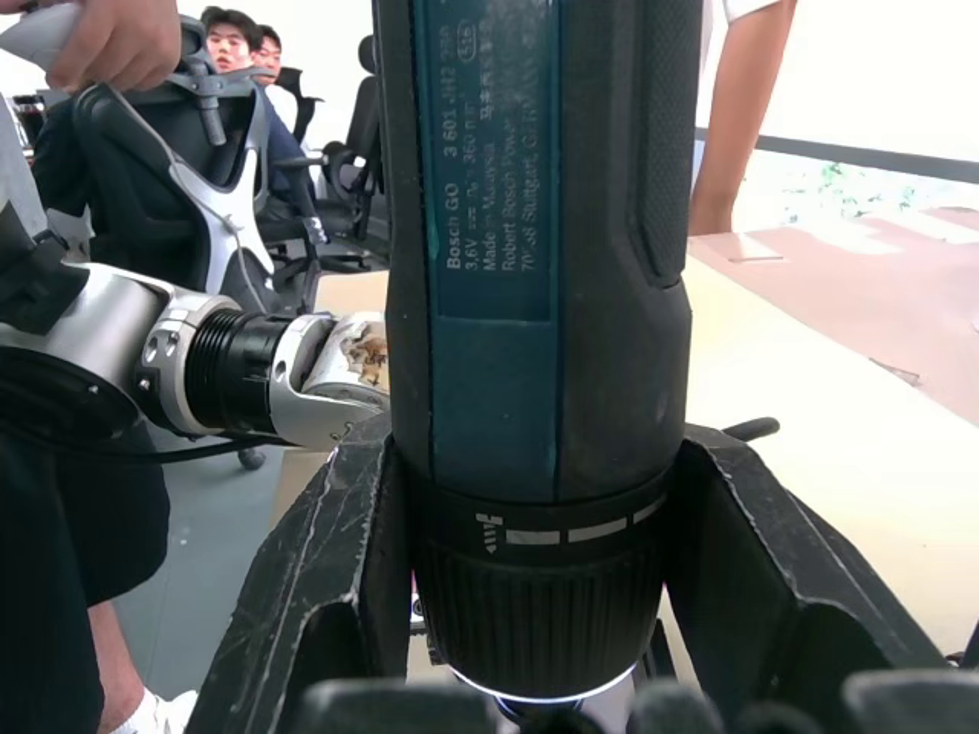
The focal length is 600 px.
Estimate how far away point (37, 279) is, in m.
0.229
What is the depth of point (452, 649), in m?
0.087
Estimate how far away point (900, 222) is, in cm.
77.3
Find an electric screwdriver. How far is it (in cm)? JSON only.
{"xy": [539, 309], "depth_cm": 6.3}
